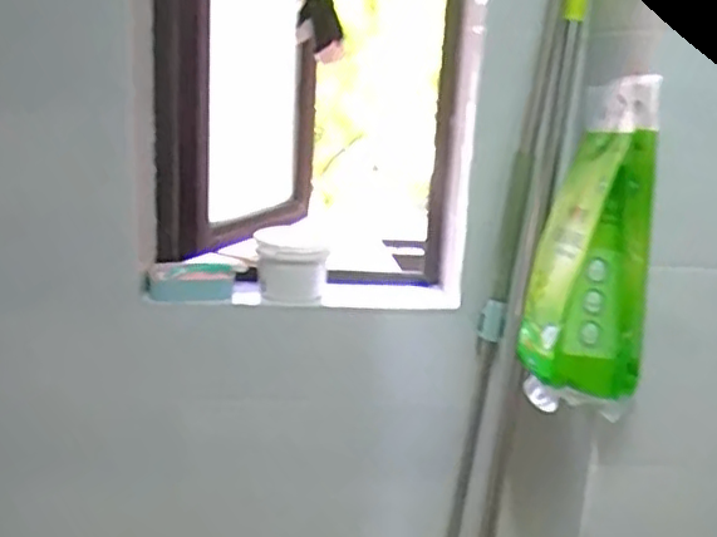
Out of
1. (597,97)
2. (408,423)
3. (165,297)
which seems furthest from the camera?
(408,423)

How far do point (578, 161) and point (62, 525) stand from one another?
118.5cm

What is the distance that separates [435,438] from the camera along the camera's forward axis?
5.033ft

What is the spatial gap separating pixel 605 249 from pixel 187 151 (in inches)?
26.93

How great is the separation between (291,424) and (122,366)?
0.348 meters

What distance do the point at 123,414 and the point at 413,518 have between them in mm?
628

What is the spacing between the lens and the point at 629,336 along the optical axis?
0.997 meters

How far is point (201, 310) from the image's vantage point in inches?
48.55

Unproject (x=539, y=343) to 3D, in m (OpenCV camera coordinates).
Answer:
(0.251, 0.104, 1.054)

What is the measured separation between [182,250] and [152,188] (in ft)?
0.546

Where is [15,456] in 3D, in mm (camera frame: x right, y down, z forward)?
(-643, 352, 1426)

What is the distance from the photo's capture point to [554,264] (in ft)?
3.521

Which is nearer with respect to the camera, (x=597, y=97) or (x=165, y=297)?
(x=597, y=97)

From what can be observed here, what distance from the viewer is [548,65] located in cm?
113.6

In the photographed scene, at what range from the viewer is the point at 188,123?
1269 millimetres

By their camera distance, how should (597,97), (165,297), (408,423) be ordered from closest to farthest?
(597,97) < (165,297) < (408,423)

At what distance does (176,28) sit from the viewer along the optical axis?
3.873ft

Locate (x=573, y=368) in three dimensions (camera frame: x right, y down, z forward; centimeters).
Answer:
(28.3, 13.1, 100.1)

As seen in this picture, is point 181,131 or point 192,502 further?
point 192,502

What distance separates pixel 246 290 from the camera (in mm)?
1250

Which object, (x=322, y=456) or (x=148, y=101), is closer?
(x=148, y=101)

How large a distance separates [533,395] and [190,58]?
29.82 inches

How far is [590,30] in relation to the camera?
112.3cm
